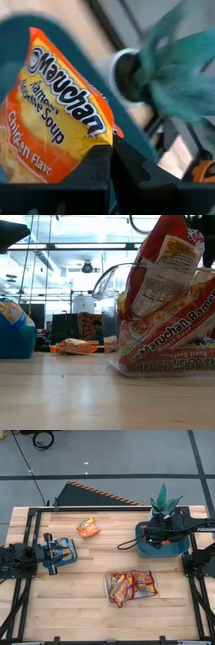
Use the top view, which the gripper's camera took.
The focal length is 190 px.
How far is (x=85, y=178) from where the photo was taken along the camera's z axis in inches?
2.35

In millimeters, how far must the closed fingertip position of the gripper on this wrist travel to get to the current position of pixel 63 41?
155

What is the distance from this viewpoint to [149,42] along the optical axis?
0.870 feet

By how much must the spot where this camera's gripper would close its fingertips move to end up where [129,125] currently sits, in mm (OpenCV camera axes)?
(27, 6, 158)

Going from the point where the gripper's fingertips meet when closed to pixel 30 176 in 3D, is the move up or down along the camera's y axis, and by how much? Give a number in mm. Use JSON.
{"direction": "down", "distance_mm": 21}

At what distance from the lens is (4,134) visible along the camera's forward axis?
0.125 metres

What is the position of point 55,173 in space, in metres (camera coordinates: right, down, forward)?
(-0.028, 0.035, 0.100)

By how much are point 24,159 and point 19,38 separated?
0.526 ft

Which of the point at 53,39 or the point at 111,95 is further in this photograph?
the point at 111,95

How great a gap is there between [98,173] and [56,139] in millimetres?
46

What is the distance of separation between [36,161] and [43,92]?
0.132ft

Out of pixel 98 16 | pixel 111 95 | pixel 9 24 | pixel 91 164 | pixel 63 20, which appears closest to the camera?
pixel 91 164

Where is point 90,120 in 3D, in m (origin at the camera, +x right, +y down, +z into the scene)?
(-0.009, 0.007, 0.095)

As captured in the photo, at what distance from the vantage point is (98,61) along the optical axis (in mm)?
375

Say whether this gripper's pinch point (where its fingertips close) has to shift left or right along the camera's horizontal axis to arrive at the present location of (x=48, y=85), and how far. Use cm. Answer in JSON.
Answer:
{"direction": "left", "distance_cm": 3.7}

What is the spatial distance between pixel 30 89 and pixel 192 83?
20.3 centimetres

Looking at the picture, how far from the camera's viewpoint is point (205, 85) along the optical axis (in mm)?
246

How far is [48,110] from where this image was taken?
0.354 feet

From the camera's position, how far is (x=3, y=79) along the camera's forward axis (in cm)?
26.8

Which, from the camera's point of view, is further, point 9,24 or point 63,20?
point 63,20

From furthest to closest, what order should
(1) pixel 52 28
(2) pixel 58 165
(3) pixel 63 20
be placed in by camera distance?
(3) pixel 63 20 → (1) pixel 52 28 → (2) pixel 58 165

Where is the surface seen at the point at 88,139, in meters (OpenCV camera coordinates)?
(-0.009, 0.016, 0.093)

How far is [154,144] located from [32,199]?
0.429 m

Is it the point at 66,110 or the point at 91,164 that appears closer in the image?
the point at 91,164

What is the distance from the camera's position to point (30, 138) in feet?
0.366

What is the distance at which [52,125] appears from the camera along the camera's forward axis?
105 mm
